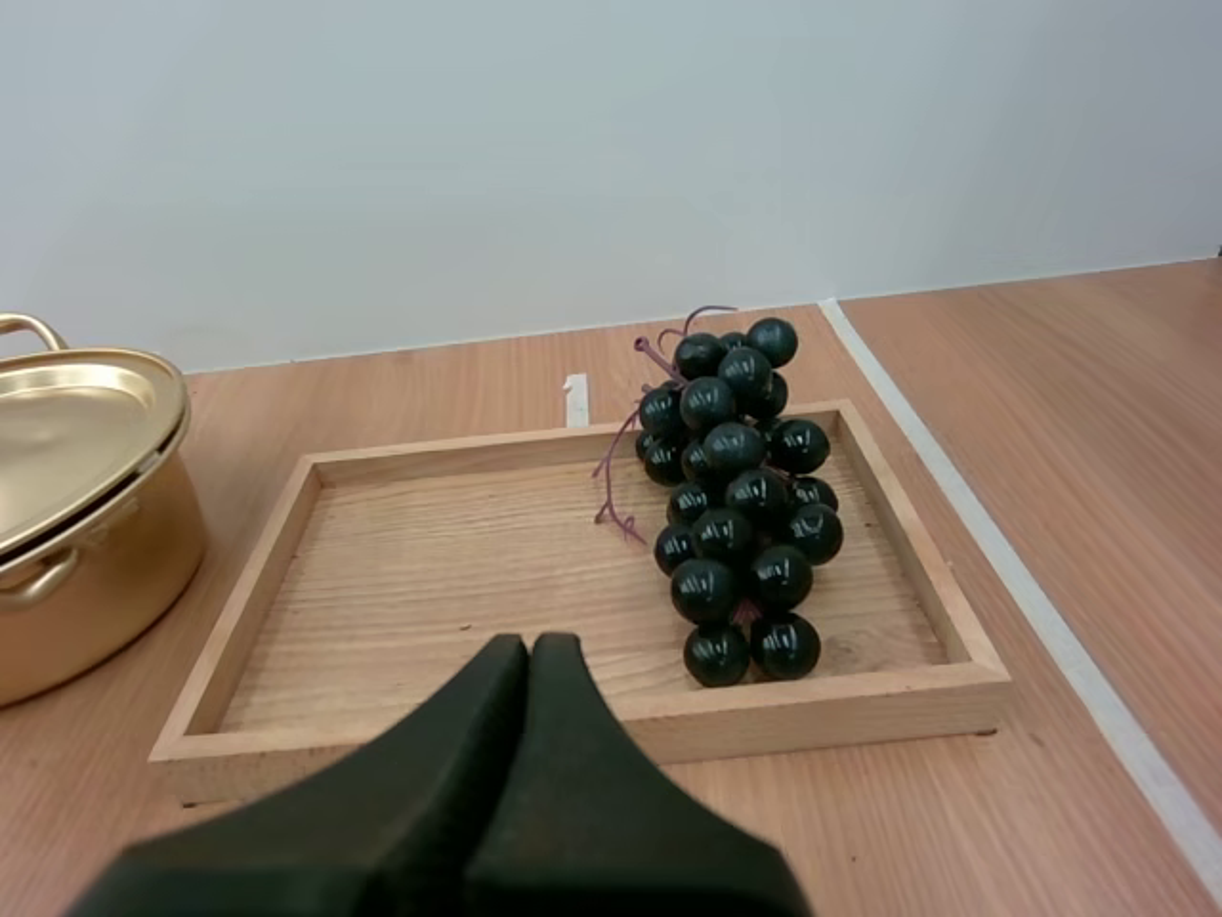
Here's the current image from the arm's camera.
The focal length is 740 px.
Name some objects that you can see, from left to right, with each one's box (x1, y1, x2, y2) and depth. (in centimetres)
- gold metal pot: [0, 315, 204, 705], 25.9 cm
- wooden tray: [151, 401, 1008, 802], 30.1 cm
- black grape bunch: [594, 306, 844, 688], 23.5 cm

